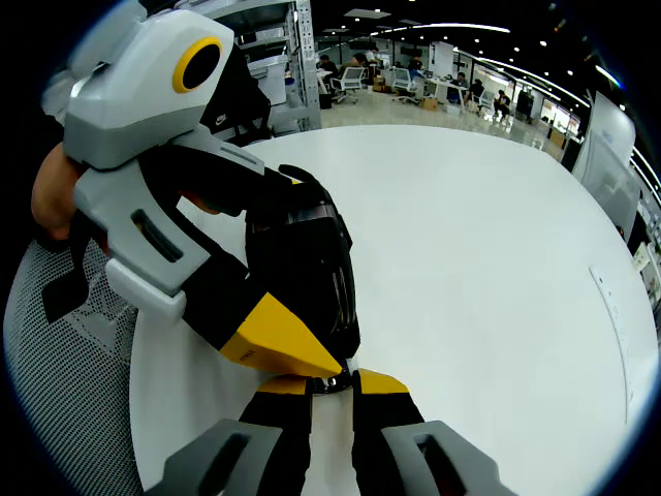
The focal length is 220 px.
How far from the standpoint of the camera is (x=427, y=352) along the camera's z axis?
131 millimetres

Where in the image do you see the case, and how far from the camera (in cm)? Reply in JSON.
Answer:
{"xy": [309, 275], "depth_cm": 7.7}

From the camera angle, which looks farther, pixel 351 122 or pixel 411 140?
pixel 351 122

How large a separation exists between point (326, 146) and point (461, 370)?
13.85 inches

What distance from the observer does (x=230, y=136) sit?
73.9 cm

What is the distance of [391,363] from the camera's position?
0.13 meters

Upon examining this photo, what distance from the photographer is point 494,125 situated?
2763 mm

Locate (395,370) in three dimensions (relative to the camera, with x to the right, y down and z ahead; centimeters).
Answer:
(4.0, 7.0, 12.6)

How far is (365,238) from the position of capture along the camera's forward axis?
19.2 cm

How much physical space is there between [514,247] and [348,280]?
0.22 metres

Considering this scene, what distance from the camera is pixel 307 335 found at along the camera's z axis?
0.07 metres

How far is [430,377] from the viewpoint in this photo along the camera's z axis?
12.0 cm

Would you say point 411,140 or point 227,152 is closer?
point 227,152

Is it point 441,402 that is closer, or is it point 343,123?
point 441,402

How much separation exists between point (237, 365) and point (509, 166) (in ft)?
1.69

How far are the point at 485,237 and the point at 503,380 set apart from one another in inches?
5.65

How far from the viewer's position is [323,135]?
363mm

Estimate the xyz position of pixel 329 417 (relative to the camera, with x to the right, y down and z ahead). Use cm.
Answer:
(-0.2, 9.6, 11.0)
